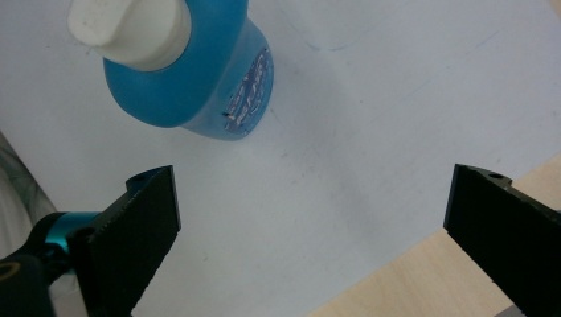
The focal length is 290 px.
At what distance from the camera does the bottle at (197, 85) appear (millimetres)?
117 mm

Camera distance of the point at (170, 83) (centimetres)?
11.4 cm

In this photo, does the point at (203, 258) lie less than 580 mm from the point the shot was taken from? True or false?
True

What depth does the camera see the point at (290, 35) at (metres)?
0.274 m

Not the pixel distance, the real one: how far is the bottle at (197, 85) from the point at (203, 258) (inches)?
8.8 in

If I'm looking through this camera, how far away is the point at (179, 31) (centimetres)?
9.6 cm

